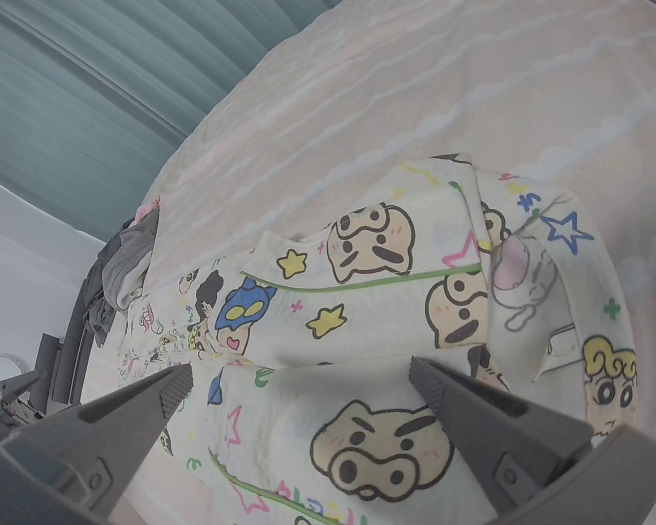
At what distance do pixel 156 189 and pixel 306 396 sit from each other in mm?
1256

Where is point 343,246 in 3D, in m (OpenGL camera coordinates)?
(0.008, 0.008, -0.123)

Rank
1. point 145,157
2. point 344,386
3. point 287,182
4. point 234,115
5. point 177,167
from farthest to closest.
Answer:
point 145,157 → point 177,167 → point 234,115 → point 287,182 → point 344,386

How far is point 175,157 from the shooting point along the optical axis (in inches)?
38.83

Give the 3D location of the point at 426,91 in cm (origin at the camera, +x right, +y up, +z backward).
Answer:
(9.3, 14.9, -17.1)

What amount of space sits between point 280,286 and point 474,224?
11.4 cm

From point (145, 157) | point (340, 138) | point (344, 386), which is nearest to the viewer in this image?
point (344, 386)

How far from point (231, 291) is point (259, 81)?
787 mm

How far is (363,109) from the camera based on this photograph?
213 millimetres

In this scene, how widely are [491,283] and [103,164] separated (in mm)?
2154

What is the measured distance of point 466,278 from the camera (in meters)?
0.090

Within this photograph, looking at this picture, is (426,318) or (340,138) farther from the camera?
(340,138)

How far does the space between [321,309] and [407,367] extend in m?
0.051

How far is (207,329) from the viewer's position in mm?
147

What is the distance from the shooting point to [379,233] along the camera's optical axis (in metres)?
0.112

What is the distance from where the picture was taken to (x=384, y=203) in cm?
11.2

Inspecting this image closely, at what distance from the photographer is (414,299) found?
99 mm

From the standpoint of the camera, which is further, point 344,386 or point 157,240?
point 157,240

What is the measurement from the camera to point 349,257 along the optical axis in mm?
120

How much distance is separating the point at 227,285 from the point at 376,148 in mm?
169

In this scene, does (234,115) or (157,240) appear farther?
(234,115)

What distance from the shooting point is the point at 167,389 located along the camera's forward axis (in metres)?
0.064

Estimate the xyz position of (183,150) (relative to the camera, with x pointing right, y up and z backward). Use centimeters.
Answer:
(-68.2, 53.7, -90.2)
